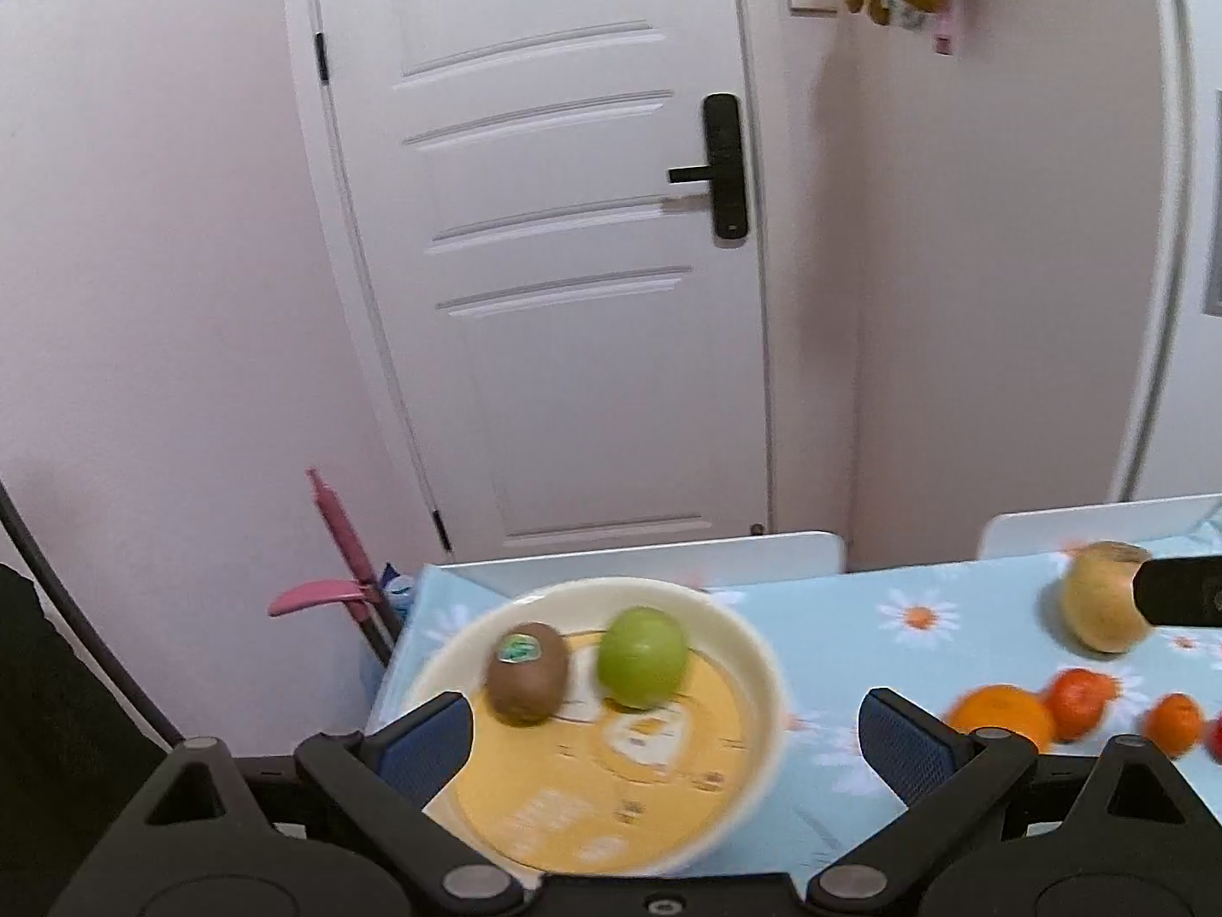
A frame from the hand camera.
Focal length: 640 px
- i wonder if the green apple @ 642,653 is wider than 8 cm
= No.
- Which one is deeper in the image, the orange @ 1008,707 or the green apple @ 642,653?
= green apple
